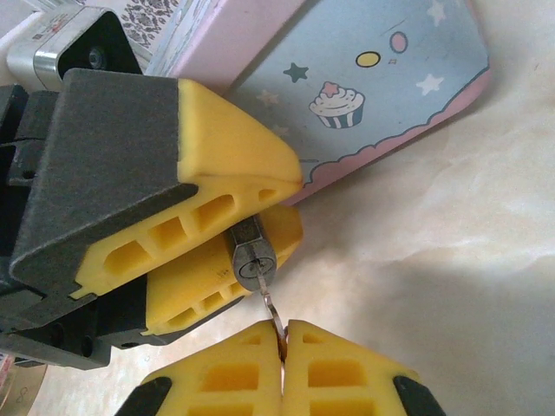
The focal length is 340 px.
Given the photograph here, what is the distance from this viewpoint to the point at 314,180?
0.460 feet

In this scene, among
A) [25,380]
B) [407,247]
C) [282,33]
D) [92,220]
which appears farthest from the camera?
[25,380]

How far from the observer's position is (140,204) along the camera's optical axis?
7.1 cm

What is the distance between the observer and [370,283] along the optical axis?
119 mm

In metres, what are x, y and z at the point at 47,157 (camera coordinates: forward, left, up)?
(0.075, 0.051, 0.012)

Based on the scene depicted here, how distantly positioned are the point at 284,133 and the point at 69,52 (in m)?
0.085

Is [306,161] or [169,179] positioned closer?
[169,179]

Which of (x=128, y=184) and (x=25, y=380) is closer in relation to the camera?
(x=128, y=184)

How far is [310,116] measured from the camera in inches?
4.39

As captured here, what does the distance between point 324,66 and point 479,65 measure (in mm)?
45

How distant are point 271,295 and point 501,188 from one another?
0.330ft

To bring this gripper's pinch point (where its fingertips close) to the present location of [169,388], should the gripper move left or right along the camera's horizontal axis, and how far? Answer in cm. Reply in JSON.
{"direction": "left", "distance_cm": 2.0}

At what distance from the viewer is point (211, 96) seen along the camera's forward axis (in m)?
0.091

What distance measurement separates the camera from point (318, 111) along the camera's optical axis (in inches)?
4.31

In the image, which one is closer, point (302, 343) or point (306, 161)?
point (302, 343)

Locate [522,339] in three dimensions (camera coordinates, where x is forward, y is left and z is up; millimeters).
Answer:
(81, -59, -31)

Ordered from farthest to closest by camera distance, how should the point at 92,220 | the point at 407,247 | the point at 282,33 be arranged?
the point at 407,247
the point at 282,33
the point at 92,220

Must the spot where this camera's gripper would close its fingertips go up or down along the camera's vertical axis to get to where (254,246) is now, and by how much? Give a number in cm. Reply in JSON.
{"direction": "up", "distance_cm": 2.5}

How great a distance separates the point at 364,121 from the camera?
0.113 meters

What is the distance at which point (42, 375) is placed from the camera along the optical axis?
0.433 m

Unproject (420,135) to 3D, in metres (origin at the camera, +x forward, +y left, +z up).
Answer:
(0.128, -0.054, 0.029)

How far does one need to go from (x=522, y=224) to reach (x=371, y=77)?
0.058 m

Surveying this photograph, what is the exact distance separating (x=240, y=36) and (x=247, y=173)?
0.037m

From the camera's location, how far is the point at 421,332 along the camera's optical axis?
10.0 centimetres

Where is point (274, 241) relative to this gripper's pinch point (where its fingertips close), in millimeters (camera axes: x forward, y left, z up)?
(23, 2, 25)

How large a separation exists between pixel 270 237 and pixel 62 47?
0.102 meters

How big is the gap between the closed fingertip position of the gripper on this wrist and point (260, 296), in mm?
71
